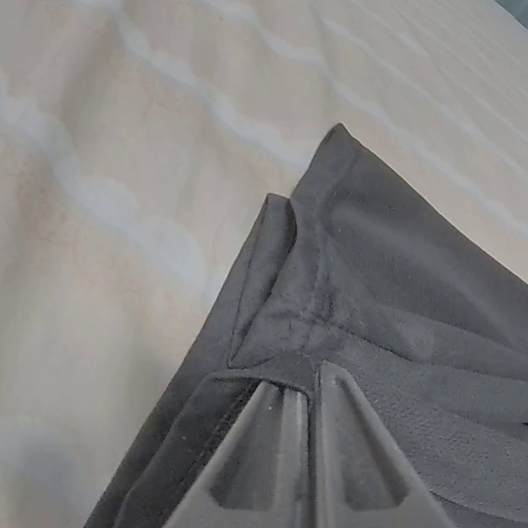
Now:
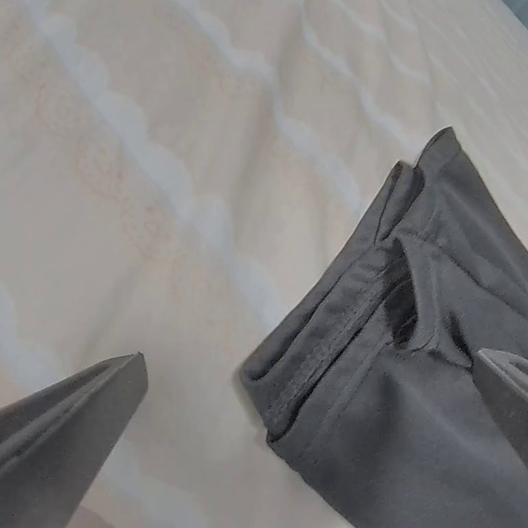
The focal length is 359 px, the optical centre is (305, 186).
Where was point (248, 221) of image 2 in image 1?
[19, 367]
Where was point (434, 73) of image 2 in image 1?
[334, 43]
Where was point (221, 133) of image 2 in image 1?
out of view
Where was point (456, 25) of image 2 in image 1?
out of view
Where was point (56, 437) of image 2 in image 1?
on the gripper
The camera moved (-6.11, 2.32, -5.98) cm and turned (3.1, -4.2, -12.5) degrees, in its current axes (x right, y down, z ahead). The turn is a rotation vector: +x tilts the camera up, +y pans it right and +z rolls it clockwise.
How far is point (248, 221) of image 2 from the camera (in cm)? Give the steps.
Match in image 1: (19, 367)
Lens distortion: too large to triangulate
Depth by eye ≈ 14.0 cm
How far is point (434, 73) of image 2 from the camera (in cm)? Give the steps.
Match in image 1: (334, 43)
Lens distortion: too large to triangulate
Depth by eye ≈ 32.3 cm
